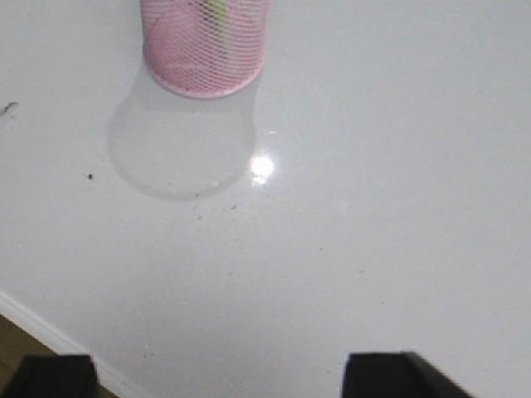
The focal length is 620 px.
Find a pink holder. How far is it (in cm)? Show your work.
Pixel: (203, 15)
Edge pixels: (142, 22), (264, 22)
Size in the image = 264 − 142 = 122 px
True size ≈ 7.1 cm
Depth = focal length × true size / size in the image = 620 × 7.1 / 122 = 36.1 cm
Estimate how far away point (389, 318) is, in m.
0.33
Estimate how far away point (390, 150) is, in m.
0.38
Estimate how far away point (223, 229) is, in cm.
35.6
